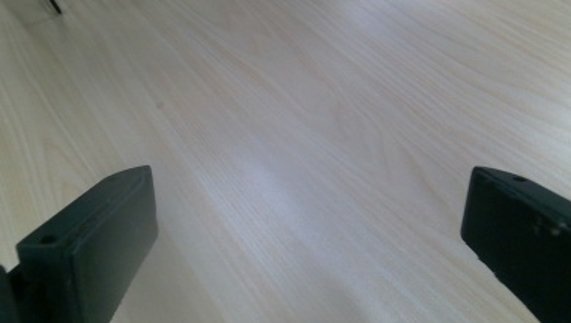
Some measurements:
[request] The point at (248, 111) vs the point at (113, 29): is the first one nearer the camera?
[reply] yes
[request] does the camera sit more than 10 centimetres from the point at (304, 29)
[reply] yes
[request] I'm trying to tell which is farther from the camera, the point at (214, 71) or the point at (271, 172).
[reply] I'd go with the point at (214, 71).
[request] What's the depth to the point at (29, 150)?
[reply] Roughly 22.3 centimetres from the viewpoint.
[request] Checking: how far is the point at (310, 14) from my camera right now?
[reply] Somewhere near 28.7 centimetres.
